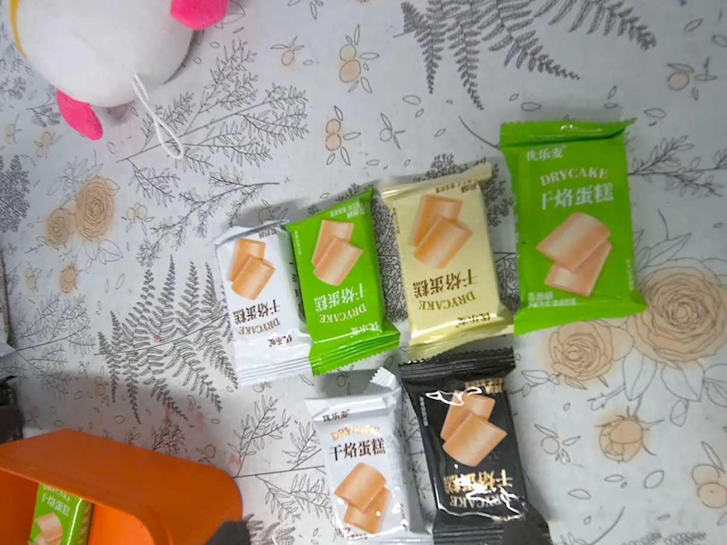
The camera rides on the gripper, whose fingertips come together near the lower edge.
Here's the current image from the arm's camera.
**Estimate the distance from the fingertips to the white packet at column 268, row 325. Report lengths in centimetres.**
15.0

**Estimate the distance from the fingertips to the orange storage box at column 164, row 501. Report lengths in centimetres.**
16.8

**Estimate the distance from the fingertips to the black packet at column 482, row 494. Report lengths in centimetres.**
10.3

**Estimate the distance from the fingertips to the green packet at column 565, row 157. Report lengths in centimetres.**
15.6

